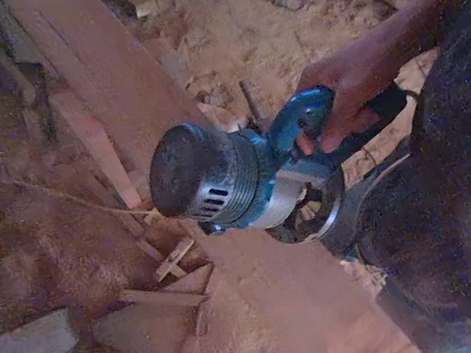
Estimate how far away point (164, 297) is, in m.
1.19
